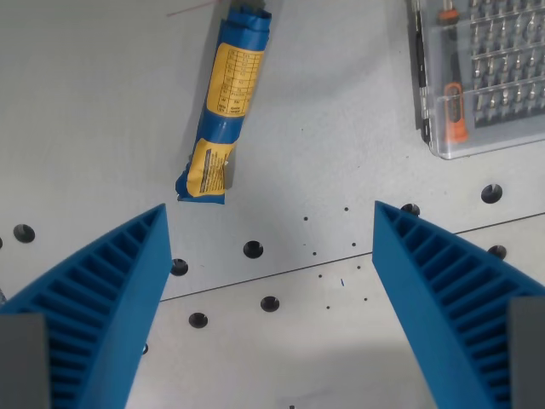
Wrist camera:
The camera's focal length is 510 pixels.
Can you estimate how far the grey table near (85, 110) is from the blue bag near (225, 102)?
about 11.8cm

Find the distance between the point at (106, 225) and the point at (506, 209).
about 35.0cm

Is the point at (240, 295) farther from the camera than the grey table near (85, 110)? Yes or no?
yes

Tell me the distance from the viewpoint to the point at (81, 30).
about 37.9cm

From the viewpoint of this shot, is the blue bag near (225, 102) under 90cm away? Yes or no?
yes

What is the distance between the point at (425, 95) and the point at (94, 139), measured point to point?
about 26.3cm

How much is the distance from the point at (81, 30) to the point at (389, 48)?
about 22.8cm

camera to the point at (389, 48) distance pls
about 39.1cm

